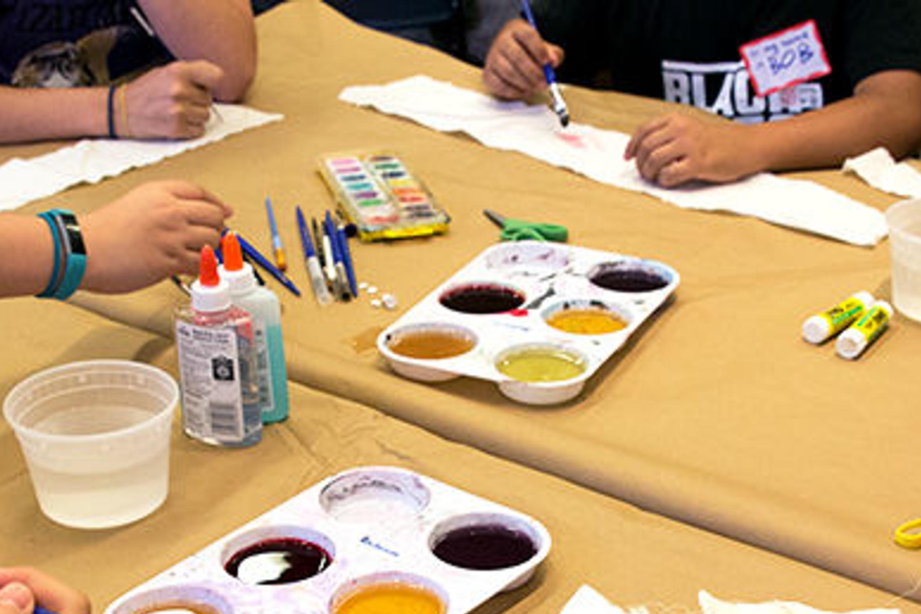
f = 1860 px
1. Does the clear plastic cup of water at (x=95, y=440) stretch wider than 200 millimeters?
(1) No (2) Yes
(1) No
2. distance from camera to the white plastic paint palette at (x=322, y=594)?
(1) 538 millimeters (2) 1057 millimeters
(2) 1057 millimeters
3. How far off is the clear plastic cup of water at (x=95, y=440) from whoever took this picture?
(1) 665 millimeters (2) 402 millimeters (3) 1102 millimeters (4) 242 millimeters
(3) 1102 millimeters
